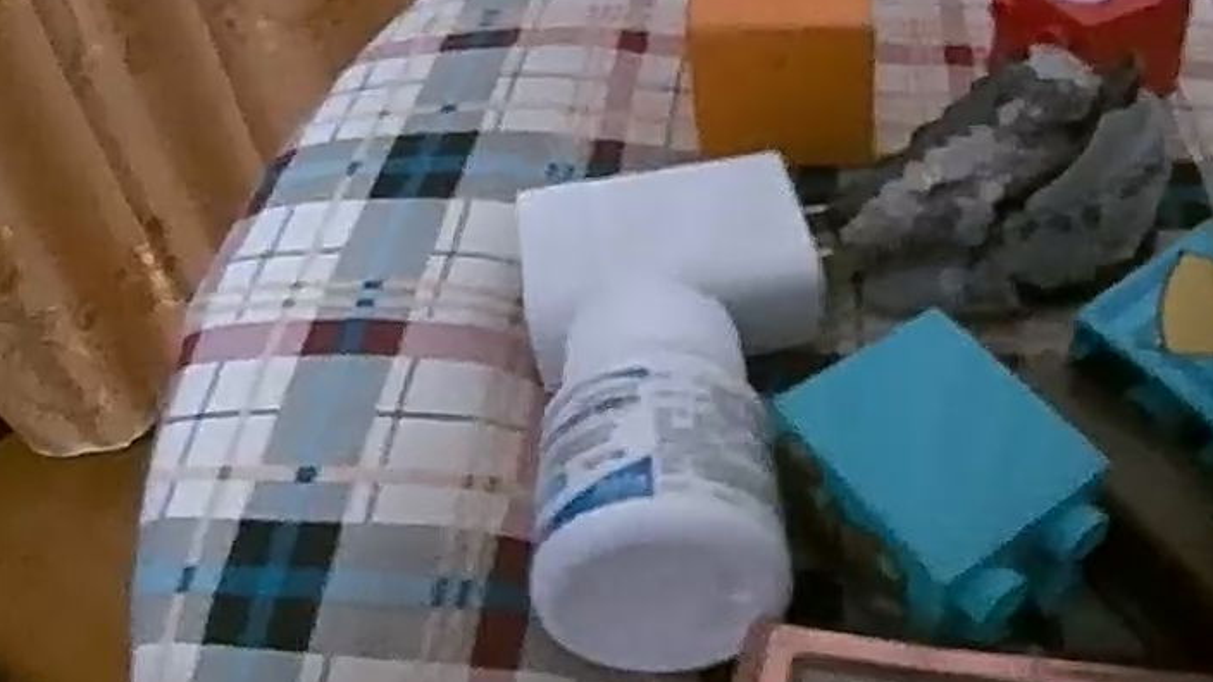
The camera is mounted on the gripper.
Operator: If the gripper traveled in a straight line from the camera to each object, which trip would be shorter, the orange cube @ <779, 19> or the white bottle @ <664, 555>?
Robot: the white bottle
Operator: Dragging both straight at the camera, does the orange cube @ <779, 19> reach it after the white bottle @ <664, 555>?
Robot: yes
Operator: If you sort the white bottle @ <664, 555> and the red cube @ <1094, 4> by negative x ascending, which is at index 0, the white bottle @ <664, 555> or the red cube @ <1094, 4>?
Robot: the red cube
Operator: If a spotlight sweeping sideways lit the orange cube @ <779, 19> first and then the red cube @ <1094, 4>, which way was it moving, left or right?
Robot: right
